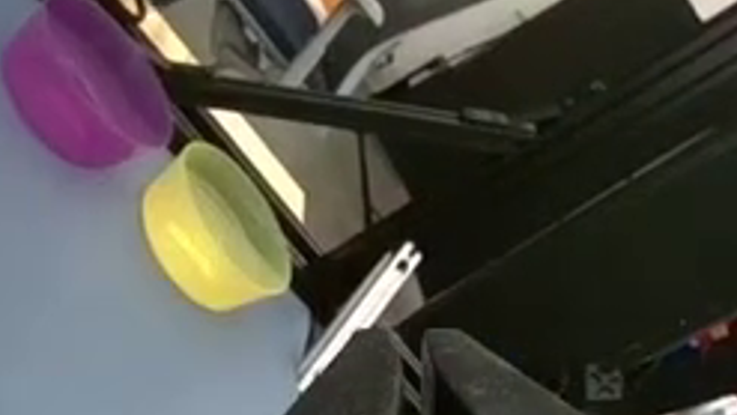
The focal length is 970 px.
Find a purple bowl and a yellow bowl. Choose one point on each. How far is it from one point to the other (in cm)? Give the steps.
Purple bowl: pixel (79, 67), depth ≈ 62.5 cm
Yellow bowl: pixel (216, 240), depth ≈ 64.6 cm
Offset in the image plane ≈ 14.2 cm
Depth offset = 64.6 − 62.5 = 2.1 cm
Total distance = √(offset in the image plane² + depth offset²) = √(14.2² + 2.1²) = 14.4 cm
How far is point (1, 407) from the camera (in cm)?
43.9
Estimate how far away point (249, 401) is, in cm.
65.2
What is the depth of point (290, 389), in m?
0.72
